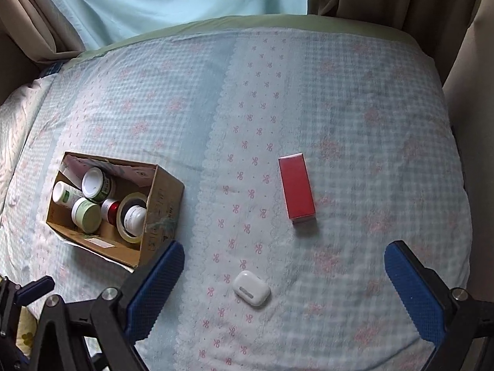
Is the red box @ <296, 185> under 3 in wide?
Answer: yes
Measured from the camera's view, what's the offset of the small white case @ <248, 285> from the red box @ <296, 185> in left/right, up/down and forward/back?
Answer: left: 2.9 in / down: 6.1 in / back: 1.1 in
